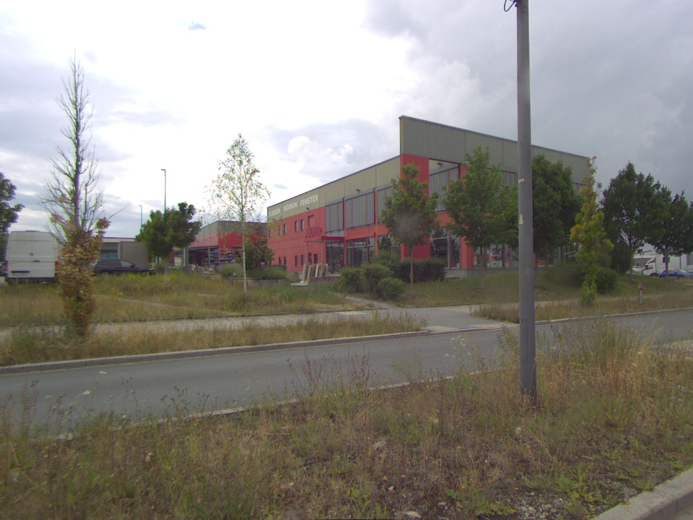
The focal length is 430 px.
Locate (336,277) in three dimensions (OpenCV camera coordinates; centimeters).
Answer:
(-54, 99, 2465)

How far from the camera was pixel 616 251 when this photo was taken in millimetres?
39317

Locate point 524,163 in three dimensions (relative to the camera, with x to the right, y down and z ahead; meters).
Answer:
(1.73, -0.90, 4.09)

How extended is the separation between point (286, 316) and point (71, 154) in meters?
6.30

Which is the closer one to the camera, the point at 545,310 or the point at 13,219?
the point at 545,310

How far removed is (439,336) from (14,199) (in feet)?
57.2

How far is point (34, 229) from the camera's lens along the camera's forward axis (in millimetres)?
19162

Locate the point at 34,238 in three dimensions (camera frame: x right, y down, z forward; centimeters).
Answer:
(-1367, -91, 1914)

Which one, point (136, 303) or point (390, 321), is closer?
point (390, 321)

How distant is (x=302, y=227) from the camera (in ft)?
198

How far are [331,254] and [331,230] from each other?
2.84 metres

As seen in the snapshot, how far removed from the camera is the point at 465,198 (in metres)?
22.7

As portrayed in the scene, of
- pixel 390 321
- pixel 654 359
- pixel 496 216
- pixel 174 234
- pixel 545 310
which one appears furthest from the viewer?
pixel 174 234

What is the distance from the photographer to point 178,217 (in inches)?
1227

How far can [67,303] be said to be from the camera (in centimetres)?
839

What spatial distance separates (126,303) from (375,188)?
1286 inches

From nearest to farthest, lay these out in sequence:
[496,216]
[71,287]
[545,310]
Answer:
1. [71,287]
2. [545,310]
3. [496,216]

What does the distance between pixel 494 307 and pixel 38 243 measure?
1942 cm

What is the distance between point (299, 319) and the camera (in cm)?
1221

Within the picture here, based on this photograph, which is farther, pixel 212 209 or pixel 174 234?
pixel 174 234

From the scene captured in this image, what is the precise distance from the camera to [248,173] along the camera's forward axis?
16557 millimetres

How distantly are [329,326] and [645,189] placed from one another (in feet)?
106

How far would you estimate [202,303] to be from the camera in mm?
16496
